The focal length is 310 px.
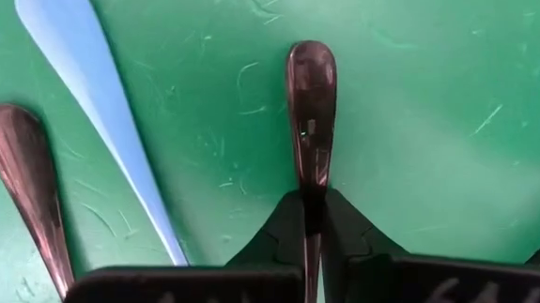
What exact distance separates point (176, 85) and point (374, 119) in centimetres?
6.8

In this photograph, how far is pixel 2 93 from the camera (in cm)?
8.8

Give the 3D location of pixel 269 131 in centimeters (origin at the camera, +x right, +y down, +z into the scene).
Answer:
(0.0, -0.7, 10.2)

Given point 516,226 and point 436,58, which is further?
point 516,226

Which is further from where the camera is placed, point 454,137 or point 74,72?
point 454,137

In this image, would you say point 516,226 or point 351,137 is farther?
point 516,226

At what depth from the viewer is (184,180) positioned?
0.344 ft

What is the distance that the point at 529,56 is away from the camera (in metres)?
0.107

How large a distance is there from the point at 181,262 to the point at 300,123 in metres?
0.070

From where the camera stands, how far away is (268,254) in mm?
61

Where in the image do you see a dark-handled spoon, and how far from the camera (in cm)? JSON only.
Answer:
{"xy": [310, 95], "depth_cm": 9.4}

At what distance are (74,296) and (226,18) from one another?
0.079 m

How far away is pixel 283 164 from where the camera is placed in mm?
107

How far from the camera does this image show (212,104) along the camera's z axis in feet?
0.318

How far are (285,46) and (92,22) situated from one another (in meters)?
0.055

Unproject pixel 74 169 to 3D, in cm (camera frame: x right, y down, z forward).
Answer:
(-6.4, 0.6, 9.9)

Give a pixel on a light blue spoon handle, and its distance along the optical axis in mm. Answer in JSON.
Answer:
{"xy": [89, 114], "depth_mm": 93}

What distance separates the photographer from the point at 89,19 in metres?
0.083

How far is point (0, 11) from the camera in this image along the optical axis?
0.081m
